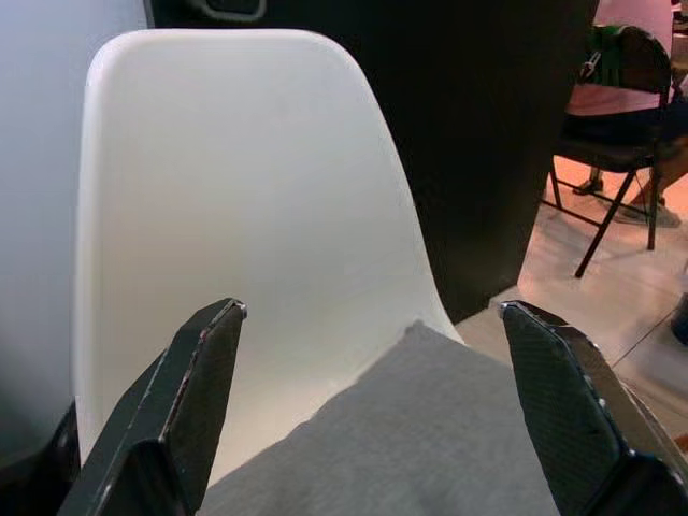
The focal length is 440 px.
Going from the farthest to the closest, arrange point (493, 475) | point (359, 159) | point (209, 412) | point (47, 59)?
point (47, 59)
point (359, 159)
point (493, 475)
point (209, 412)

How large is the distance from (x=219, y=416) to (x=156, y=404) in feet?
0.075

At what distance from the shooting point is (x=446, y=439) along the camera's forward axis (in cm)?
36.4

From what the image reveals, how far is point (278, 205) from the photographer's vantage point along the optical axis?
36.3cm

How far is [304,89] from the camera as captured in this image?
0.362 meters

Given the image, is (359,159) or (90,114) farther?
(359,159)

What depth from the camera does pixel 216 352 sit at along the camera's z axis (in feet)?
0.290

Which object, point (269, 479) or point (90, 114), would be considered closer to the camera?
point (90, 114)

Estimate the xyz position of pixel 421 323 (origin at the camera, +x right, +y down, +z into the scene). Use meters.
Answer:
(0.078, 0.075, 0.471)

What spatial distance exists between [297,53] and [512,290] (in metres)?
1.068

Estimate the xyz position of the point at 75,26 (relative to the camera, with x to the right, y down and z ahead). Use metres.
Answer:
(-0.326, -0.269, 0.520)

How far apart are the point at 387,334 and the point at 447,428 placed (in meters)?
0.114

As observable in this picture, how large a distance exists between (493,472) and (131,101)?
0.372 meters

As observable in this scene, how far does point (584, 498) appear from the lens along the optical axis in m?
0.073

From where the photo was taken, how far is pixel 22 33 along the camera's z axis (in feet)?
1.635

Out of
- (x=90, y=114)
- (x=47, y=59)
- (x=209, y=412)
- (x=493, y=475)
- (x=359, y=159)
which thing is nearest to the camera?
(x=209, y=412)

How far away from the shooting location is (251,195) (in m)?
0.347

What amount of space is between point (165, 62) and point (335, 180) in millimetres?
159

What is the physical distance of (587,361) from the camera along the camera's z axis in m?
0.077

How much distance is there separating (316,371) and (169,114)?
0.259 metres

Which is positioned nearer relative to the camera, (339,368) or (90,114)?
(90,114)

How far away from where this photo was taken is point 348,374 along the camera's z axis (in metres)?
0.441

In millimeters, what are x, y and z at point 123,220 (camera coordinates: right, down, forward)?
(-150, -21, 289)
